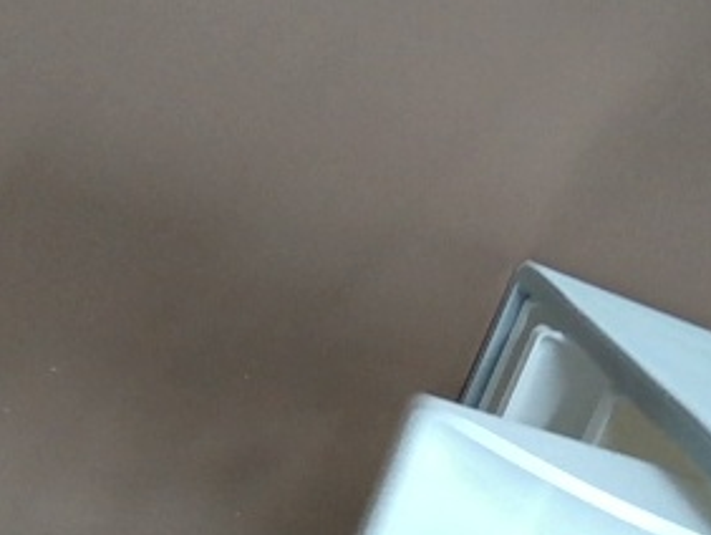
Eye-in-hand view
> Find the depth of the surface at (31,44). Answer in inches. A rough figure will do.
Roughly 19 in from the viewpoint.
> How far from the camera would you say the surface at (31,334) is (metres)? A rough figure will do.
Maybe 0.51 m.
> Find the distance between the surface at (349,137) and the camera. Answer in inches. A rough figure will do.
Approximately 19 in.
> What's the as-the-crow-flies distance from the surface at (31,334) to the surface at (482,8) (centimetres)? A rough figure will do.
Roughly 28 cm.
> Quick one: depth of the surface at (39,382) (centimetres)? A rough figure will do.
The depth is 51 cm.
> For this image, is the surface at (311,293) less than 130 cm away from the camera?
yep
